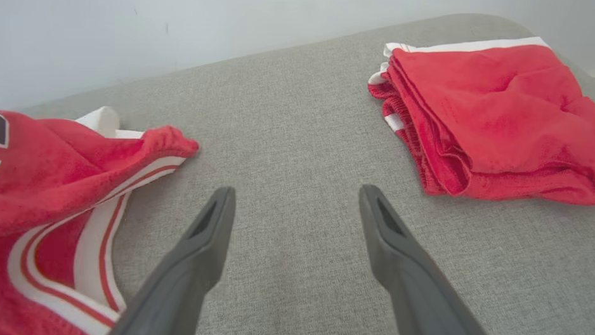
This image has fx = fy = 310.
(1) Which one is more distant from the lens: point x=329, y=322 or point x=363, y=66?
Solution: Point x=363, y=66
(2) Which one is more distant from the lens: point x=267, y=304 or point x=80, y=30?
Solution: Point x=80, y=30
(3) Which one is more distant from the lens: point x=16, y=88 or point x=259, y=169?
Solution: Point x=16, y=88
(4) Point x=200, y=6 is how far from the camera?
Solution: ~0.488m
